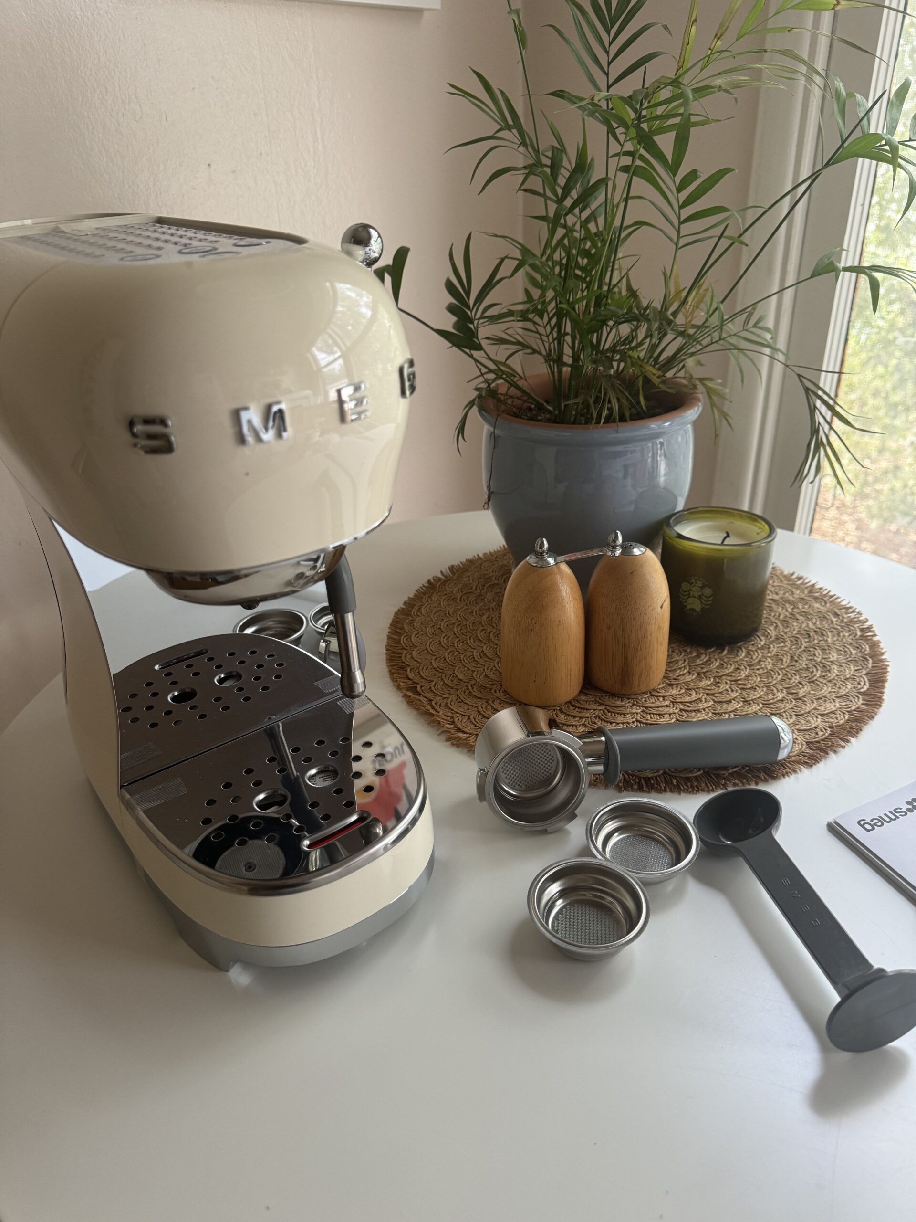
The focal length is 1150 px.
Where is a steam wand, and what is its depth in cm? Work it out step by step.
Position in the image: (346, 628)
Edges: (341, 557), (354, 697)
Size in the image = sqrt((354 - 341)^2 + (697 - 557)^2) = 141 px
True size: about 7.8 cm
Distance = focal length * true size / size in the image = 1150 * 7.8 / 141 = 63.6 cm
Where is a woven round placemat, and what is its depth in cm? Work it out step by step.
Position in the image: (698, 679)
Edges: (386, 650), (884, 687)
Size in the image = sqrt((884 - 386)^2 + (687 - 650)^2) = 499 px
True size: about 37.1 cm
Distance = focal length * true size / size in the image = 1150 * 37.1 / 499 = 85.5 cm
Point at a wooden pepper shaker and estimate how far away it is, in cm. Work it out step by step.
Position in the image: (542, 631)
Edges: (542, 539), (542, 708)
Size in the image = 708 - 539 = 169 px
True size: about 11.6 cm
Distance = focal length * true size / size in the image = 1150 * 11.6 / 169 = 78.9 cm
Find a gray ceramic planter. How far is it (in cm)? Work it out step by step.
Position in the image: (585, 479)
Edges: (490, 494), (692, 465)
Size in the image = sqrt((692 - 490)^2 + (494 - 465)^2) = 204 px
True size: about 15.5 cm
Distance = focal length * true size / size in the image = 1150 * 15.5 / 204 = 87.4 cm
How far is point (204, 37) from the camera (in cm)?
111.0
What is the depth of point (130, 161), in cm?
107.9
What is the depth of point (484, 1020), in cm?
60.0
